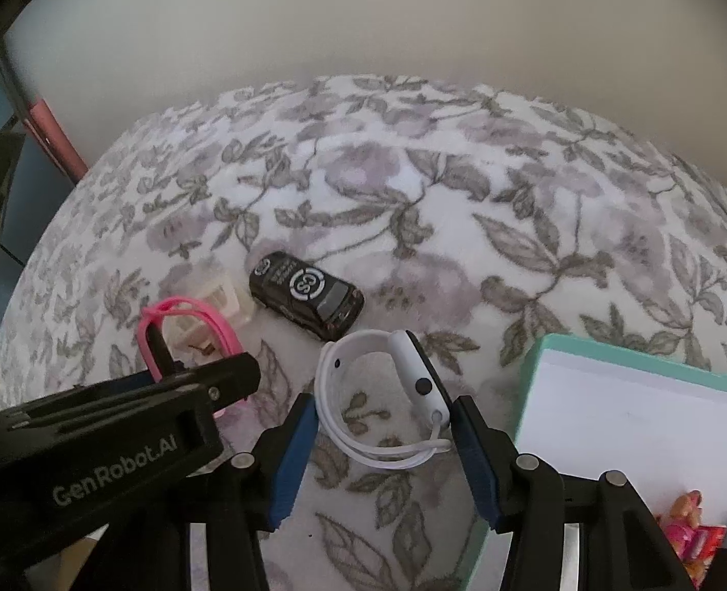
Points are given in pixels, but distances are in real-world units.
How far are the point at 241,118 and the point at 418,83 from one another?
22.4cm

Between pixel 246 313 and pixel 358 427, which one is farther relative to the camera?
pixel 246 313

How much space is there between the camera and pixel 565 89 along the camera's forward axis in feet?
0.84

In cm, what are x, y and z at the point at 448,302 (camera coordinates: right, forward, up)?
(4.5, 16.6, -0.3)

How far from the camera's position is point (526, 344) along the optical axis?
0.479 feet

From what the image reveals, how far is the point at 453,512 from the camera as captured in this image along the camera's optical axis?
4.51 inches

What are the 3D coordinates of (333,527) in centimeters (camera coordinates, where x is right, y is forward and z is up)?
(-1.6, 12.0, -10.9)

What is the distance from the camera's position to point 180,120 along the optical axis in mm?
413

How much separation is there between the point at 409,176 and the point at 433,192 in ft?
0.07

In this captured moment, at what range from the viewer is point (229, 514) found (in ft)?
0.17

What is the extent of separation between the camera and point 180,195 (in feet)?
0.91

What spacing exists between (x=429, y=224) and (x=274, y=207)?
117mm

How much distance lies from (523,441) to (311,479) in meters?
0.10

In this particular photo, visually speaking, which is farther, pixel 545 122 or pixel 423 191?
pixel 545 122

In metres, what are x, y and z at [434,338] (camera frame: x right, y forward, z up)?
(0.036, 0.157, -0.022)

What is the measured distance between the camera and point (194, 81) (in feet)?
1.45

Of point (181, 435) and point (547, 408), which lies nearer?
point (181, 435)

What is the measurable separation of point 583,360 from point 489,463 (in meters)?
0.09

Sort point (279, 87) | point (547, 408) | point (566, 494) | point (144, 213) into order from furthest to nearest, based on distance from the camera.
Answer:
point (279, 87) → point (144, 213) → point (547, 408) → point (566, 494)

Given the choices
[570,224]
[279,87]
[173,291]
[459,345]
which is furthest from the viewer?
[279,87]

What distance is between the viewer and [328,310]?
0.502 feet

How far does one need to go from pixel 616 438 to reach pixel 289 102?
0.44 meters

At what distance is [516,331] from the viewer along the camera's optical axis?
0.15 meters
